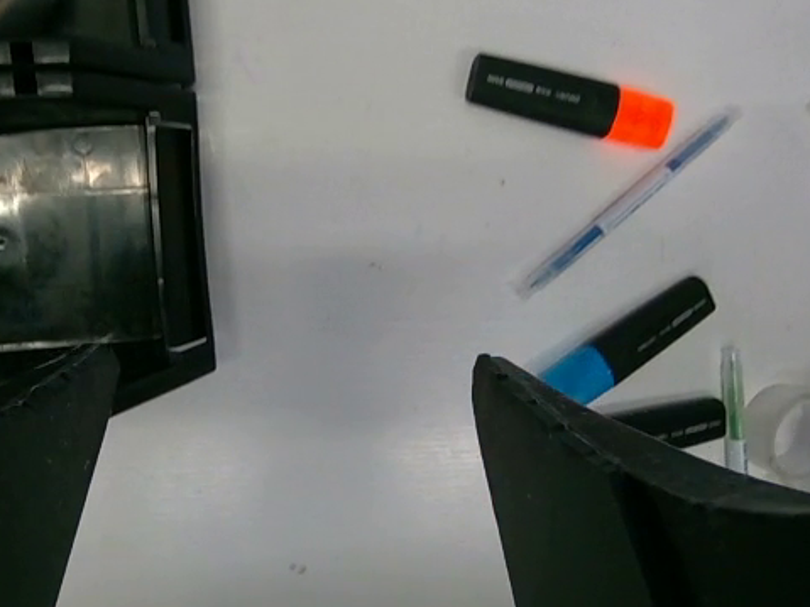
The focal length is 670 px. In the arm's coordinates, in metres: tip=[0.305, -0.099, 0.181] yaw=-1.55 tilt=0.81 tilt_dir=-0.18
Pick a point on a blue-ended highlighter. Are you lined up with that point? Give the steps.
Blue-ended highlighter: pixel (645, 333)
Where the gripper would land, going straight down: (231, 291)
Gap right in the image ≈ 0.213 m
Gap up in the image ≈ -0.022 m
Image right, in the arm's axes = (cos(yaw), sin(yaw)) = (cos(-1.55), sin(-1.55)) = (0.021, -1.000)
Image up, in the arm's axes = (-sin(yaw), cos(yaw)) = (1.000, 0.021)
Move = gap right * image right + gap up * image up = 0.213 * (0.021, -1.000) + (-0.022) * (1.000, 0.021) = (-0.018, -0.213) m
Target = tip + move = (0.305, -0.099) + (-0.018, -0.213) = (0.287, -0.312) m
Length of the move = sqrt((-0.018)^2 + (-0.213)^2) = 0.214 m
Lined up (within 0.02 m)? 0.214 >= 0.02, so no
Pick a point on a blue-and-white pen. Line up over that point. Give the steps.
Blue-and-white pen: pixel (709, 132)
Where the gripper would land, going straight down: (231, 291)
Gap right in the image ≈ 0.252 m
Gap up in the image ≈ 0.084 m
Image right, in the arm's axes = (cos(yaw), sin(yaw)) = (cos(-1.55), sin(-1.55)) = (0.021, -1.000)
Image up, in the arm's axes = (-sin(yaw), cos(yaw)) = (1.000, 0.021)
Move = gap right * image right + gap up * image up = 0.252 * (0.021, -1.000) + 0.084 * (1.000, 0.021) = (0.089, -0.250) m
Target = tip + move = (0.305, -0.099) + (0.089, -0.250) = (0.394, -0.349) m
Length of the move = sqrt(0.089^2 + (-0.250)^2) = 0.265 m
Lined up before the move (within 0.02 m)? 0.265 >= 0.02, so no
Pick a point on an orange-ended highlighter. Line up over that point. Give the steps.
Orange-ended highlighter: pixel (604, 110)
Where the gripper would land, going straight down: (231, 291)
Gap right in the image ≈ 0.179 m
Gap up in the image ≈ 0.089 m
Image right, in the arm's axes = (cos(yaw), sin(yaw)) = (cos(-1.55), sin(-1.55)) = (0.021, -1.000)
Image up, in the arm's axes = (-sin(yaw), cos(yaw)) = (1.000, 0.021)
Move = gap right * image right + gap up * image up = 0.179 * (0.021, -1.000) + 0.089 * (1.000, 0.021) = (0.093, -0.177) m
Target = tip + move = (0.305, -0.099) + (0.093, -0.177) = (0.398, -0.276) m
Length of the move = sqrt(0.093^2 + (-0.177)^2) = 0.200 m
Lined up before the move (within 0.02 m)? 0.200 >= 0.02, so no
